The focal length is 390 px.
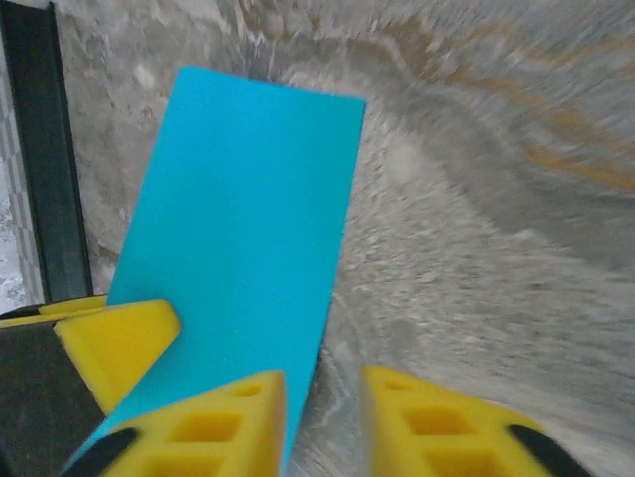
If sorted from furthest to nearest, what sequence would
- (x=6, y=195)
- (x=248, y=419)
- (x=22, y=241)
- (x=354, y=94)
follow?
(x=6, y=195) > (x=22, y=241) > (x=354, y=94) > (x=248, y=419)

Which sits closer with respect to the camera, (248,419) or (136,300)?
(248,419)

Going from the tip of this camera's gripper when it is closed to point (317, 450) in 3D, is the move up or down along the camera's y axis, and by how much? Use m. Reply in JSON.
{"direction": "down", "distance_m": 0.056}

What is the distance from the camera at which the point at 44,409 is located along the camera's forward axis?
122 mm

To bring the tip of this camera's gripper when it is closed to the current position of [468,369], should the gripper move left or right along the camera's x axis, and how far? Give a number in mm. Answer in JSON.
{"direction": "right", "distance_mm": 41}

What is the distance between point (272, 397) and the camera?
0.076m

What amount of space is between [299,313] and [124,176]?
0.702ft

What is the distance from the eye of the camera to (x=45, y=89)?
370 mm

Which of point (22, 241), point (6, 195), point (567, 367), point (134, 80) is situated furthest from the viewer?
point (6, 195)

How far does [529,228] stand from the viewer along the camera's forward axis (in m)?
0.093

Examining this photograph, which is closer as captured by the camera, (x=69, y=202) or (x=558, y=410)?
(x=558, y=410)

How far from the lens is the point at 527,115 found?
0.090m

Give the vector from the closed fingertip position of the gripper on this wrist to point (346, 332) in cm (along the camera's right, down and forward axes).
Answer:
(0.9, -0.1, 4.9)

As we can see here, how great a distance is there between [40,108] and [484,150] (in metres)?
0.424

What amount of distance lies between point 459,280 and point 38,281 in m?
0.440

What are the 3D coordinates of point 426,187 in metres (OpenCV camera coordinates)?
(0.031, -0.015, 0.111)

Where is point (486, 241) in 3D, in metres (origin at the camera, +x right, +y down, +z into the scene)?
(0.044, 0.001, 0.101)

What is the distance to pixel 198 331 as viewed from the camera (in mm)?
156

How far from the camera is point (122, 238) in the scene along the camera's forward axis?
314mm

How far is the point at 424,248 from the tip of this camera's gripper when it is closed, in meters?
0.049

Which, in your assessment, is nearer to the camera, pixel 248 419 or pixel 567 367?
pixel 248 419

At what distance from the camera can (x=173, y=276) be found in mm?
158

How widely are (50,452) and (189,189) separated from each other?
9.9 centimetres

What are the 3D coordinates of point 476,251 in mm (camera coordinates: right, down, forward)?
(42, 3, 103)

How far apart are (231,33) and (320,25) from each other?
5.6 cm

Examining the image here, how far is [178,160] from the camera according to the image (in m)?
0.156

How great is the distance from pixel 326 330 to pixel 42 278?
36.2cm
